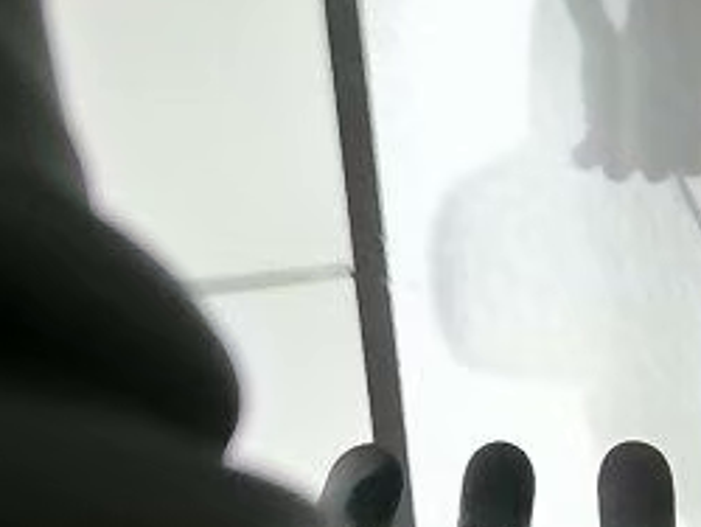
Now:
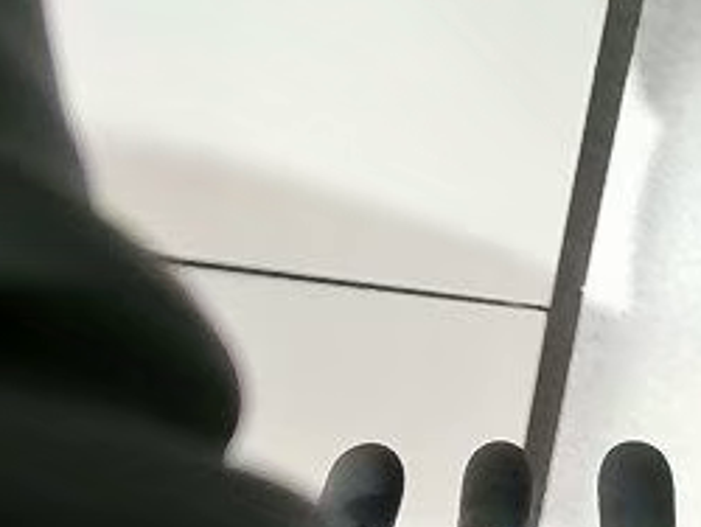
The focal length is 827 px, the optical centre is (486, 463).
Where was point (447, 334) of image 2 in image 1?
[256, 323]
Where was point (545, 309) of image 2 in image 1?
[350, 273]
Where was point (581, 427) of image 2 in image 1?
[420, 375]
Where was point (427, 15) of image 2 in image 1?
[132, 12]
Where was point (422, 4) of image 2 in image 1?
[123, 3]
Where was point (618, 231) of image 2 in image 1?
[397, 178]
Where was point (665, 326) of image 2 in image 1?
[468, 258]
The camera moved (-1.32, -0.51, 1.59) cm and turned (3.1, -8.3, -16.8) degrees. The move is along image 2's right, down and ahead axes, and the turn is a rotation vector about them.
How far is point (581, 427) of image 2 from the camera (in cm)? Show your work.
Match in image 1: (420, 375)
Lens distortion: small
Without the rotation = (420, 375) rotated by (-3.1, 8.3, 16.8) degrees = (560, 422)
Parallax in x = 560 - 581 = -21 px
Pixels from centre = 560 - 486 = 74 px
Depth = (focal length * move right - pixels from centre * move ahead) / parallax = (827 * (-1.32) - 74 * 1.59) / (-21) = (-1091.64 - 117.66) / (-21) = -1209.3 / (-21) = 57.6 cm
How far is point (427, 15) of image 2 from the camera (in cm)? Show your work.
Match in image 1: (132, 12)
Lens distortion: small
Without the rotation = (132, 12) rotated by (-3.1, 8.3, 16.8) degrees = (400, 23)
Parallax in x = 400 - 427 = -27 px
Pixels from centre = 400 - 486 = -86 px
Depth = (focal length * move right - pixels from centre * move ahead) / parallax = (827 * (-1.32) - (-86) * 1.59) / (-27) = (-1091.64 - (-136.74)) / (-27) = -954.9 / (-27) = 35.4 cm
